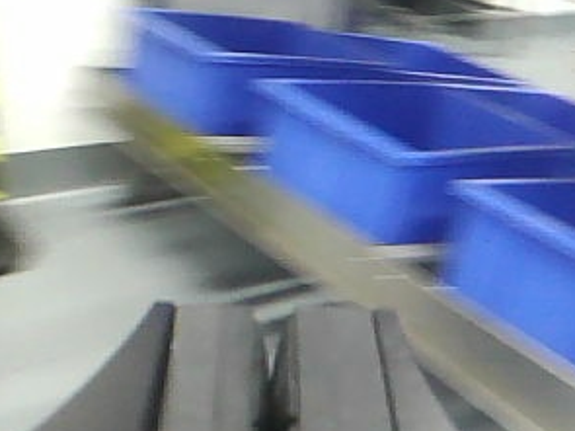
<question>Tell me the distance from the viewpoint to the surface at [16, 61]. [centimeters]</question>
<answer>209.6 centimeters from the camera.</answer>
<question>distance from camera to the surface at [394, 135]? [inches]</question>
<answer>Depth: 72.6 inches.</answer>
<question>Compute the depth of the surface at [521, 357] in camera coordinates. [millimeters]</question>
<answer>Close to 1264 millimeters.</answer>
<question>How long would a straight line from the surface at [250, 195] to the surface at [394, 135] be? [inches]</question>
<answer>My estimate is 14.7 inches.</answer>
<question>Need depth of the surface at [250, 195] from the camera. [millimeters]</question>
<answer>Somewhere near 1613 millimeters.</answer>
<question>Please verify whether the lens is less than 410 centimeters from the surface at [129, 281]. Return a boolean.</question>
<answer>True</answer>
